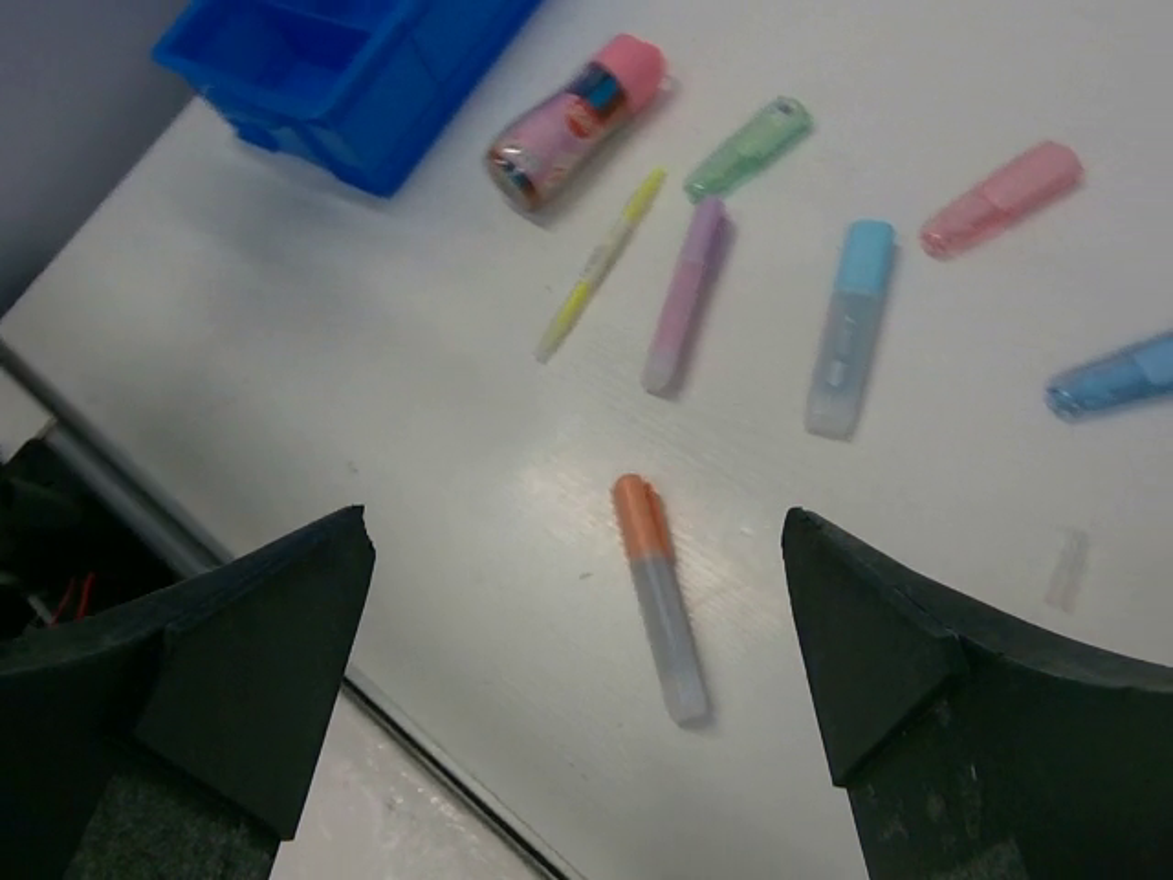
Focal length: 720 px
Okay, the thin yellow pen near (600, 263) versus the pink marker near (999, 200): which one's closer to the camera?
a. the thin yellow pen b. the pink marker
b
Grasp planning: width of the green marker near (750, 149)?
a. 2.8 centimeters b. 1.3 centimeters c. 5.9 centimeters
a
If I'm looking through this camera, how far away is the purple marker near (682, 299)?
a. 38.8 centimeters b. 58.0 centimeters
a
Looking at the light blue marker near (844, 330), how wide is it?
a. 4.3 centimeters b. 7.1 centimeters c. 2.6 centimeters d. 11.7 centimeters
c
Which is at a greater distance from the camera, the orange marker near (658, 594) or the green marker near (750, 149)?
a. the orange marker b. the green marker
b
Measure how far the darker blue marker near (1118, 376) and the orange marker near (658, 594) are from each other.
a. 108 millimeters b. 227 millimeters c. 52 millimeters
b
